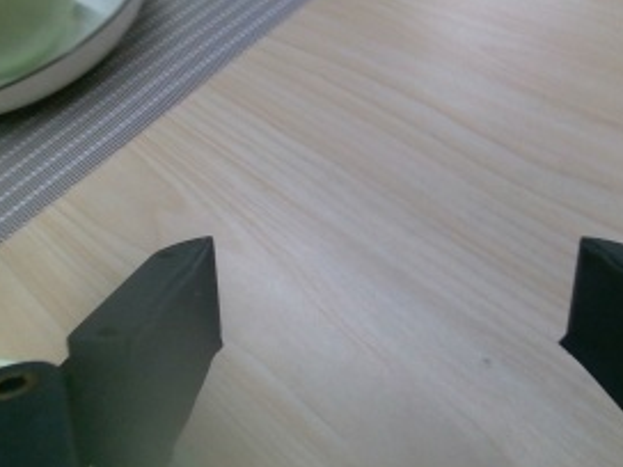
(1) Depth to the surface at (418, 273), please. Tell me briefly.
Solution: The distance between the lens and the surface at (418, 273) is 0.189 meters.
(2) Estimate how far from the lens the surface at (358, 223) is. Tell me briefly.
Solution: The surface at (358, 223) lies at roughly 0.207 meters from the camera.
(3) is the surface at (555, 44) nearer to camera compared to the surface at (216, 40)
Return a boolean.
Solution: true
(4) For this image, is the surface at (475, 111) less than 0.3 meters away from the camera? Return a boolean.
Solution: true
